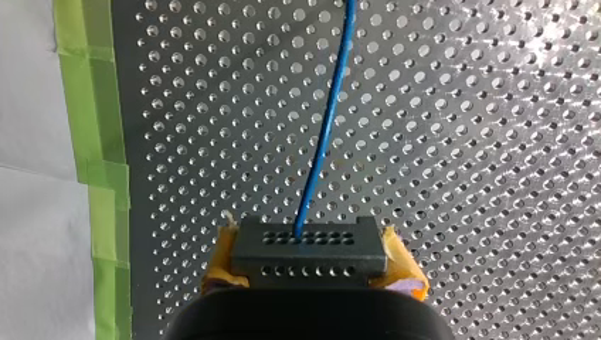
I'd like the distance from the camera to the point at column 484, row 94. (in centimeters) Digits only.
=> 34.6
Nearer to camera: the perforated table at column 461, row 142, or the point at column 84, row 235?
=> perforated table at column 461, row 142
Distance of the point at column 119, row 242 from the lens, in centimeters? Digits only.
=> 43.0
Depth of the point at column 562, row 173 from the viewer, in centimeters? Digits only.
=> 36.0
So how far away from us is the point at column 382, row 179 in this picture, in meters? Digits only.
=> 0.377
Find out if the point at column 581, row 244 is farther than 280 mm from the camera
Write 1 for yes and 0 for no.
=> 1
